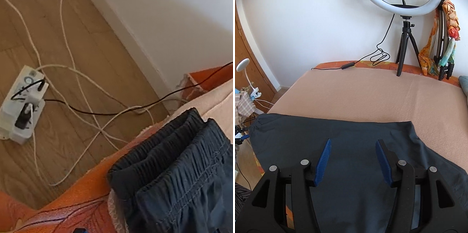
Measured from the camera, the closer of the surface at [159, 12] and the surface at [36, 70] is the surface at [36, 70].
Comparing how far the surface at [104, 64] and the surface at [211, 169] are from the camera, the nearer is the surface at [211, 169].
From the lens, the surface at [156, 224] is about 11.8 centimeters away.
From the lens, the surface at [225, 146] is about 16.5 centimeters away.
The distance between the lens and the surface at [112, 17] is 78.0 centimeters.
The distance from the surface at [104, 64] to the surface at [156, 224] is 60.8 centimeters.
